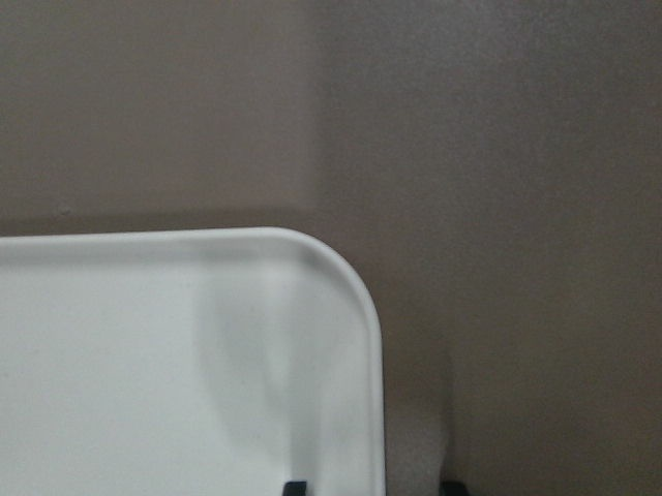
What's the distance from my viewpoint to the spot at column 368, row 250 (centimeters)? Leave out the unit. 15.5
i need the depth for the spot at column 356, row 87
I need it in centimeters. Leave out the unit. 15.3
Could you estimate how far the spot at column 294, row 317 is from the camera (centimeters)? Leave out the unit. 15.7
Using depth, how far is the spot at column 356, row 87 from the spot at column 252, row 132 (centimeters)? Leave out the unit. 3.8
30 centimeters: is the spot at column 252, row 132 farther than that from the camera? nope
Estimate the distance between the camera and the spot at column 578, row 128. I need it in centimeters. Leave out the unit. 13.8
